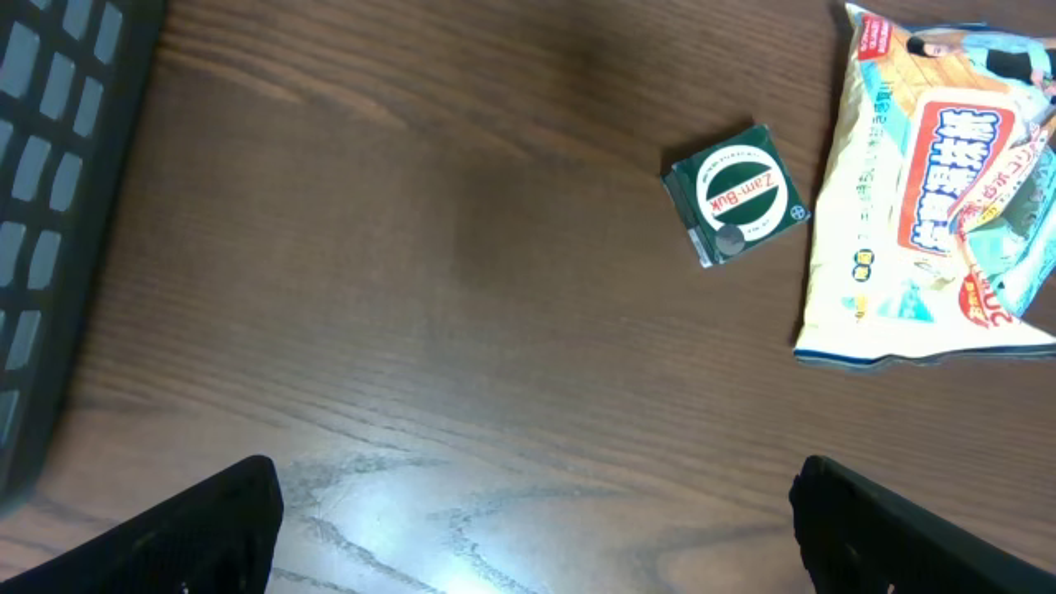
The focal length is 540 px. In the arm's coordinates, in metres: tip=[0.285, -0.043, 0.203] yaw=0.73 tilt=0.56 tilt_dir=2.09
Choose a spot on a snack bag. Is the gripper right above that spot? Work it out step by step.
Snack bag: pixel (933, 258)
Where the gripper would land: (480, 391)
Error right in the image ≈ 0.248 m
Error up in the image ≈ 0.077 m
Image right, in the arm's axes = (cos(yaw), sin(yaw)) = (cos(0.73), sin(0.73)) = (0.745, 0.667)
Image up, in the arm's axes = (-sin(yaw), cos(yaw)) = (-0.667, 0.745)
Move = error right × image right + error up × image up = 0.248 × (0.745, 0.667) + 0.077 × (-0.667, 0.745) = (0.133, 0.223) m
New position = tip + move = (0.285, -0.043) + (0.133, 0.223) = (0.418, 0.180) m
Length of the move = √(0.133² + 0.223²) = 0.260 m
Lined up (within 0.02 m)? 0.260 ≥ 0.02, so no
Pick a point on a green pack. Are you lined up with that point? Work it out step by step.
Green pack: pixel (731, 188)
Where the gripper would land: (480, 391)
Error right in the image ≈ 0.139 m
Error up in the image ≈ 0.116 m
Image right, in the arm's axes = (cos(yaw), sin(yaw)) = (cos(0.73), sin(0.73)) = (0.745, 0.667)
Image up, in the arm's axes = (-sin(yaw), cos(yaw)) = (-0.667, 0.745)
Move = error right × image right + error up × image up = 0.139 × (0.745, 0.667) + 0.116 × (-0.667, 0.745) = (0.026, 0.179) m
New position = tip + move = (0.285, -0.043) + (0.026, 0.179) = (0.311, 0.136) m
Length of the move = √(0.026² + 0.179²) = 0.181 m
Lined up (within 0.02 m)? 0.181 ≥ 0.02, so no
